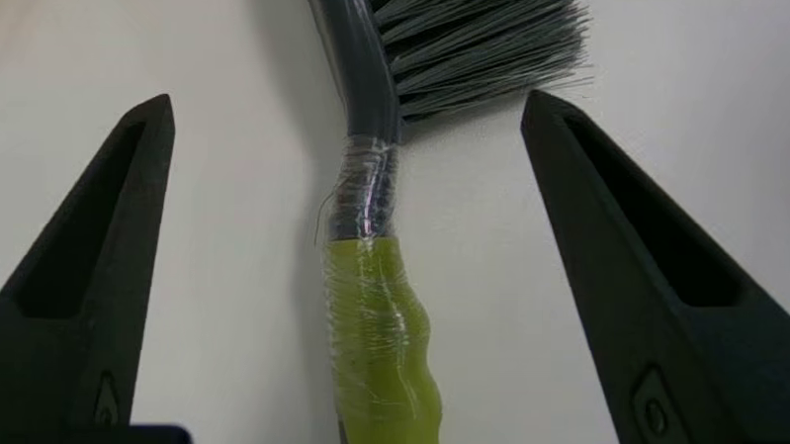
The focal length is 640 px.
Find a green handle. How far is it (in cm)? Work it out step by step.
Position in the image: (379, 320)
Endpoints: (334, 368), (425, 354)
Size in the image = sqrt((425 - 334)**2 + (368 - 354)**2) = 92 px
Physical size ~ 2.5 cm
Depth = focal length * physical size / size in the image = 640 * 2.5 / 92 = 17.4 cm
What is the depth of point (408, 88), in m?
0.196
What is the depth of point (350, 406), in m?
0.170
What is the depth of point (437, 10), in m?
0.192
